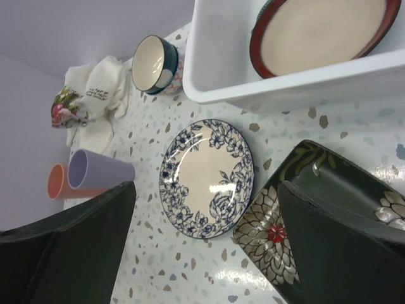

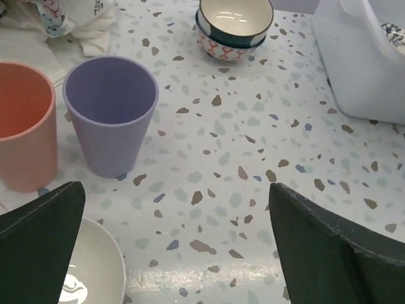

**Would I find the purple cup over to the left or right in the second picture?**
left

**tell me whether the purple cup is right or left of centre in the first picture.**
left

